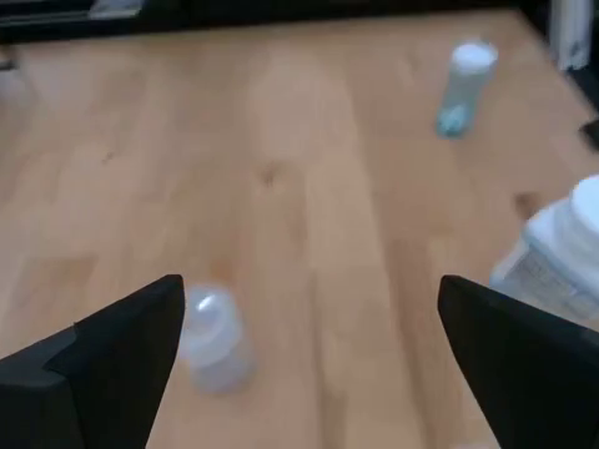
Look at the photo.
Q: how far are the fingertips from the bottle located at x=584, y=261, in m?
That's about 0.135 m.

